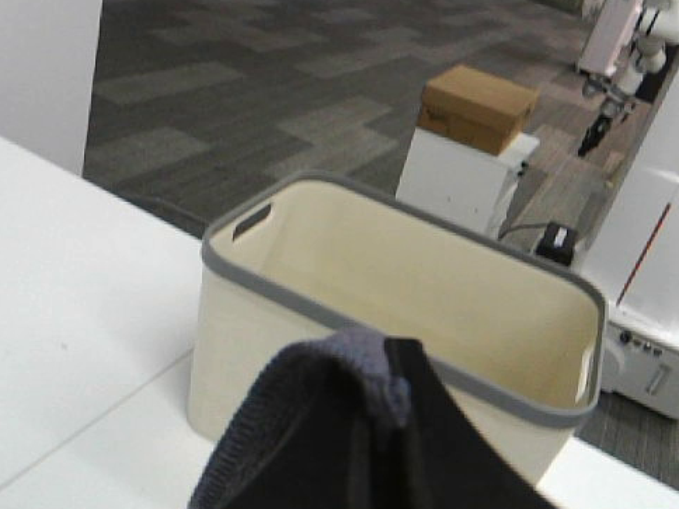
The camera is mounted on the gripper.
quick q: the point at x=70, y=125 under 1 metre from the cam? Yes or no?
No
How far does the camera sit from the point at x=615, y=330? Round it.
2.1 metres
What's the range from the camera to the point at x=37, y=125? Round it.
1.3 metres
Checking: how far is the point at x=191, y=288 from the point at x=637, y=398? Round it.
1.8 metres
For the point at x=359, y=466 and the point at x=563, y=191, whose distance to the camera is larger?
The point at x=563, y=191
What's the distance from my viewpoint to the point at x=637, y=398? Round it.
2.2 metres
What's the depth to the point at x=191, y=288? Round it.
0.9 metres
Next, the distance between the point at x=615, y=330 and the point at x=563, y=191. Round it.
1.4 metres
